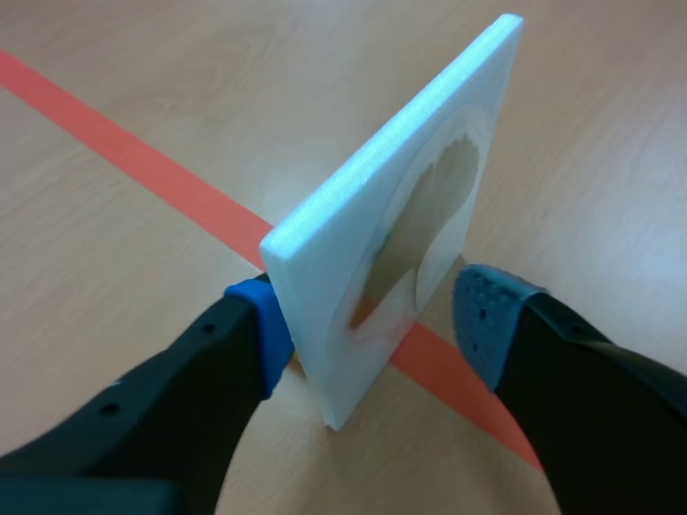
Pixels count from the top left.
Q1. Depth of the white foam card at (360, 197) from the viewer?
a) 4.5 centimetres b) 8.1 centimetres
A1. b

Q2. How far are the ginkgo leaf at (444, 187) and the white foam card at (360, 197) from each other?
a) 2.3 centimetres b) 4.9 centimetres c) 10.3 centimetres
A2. b

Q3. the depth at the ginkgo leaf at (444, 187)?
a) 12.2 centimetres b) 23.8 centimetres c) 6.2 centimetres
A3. a

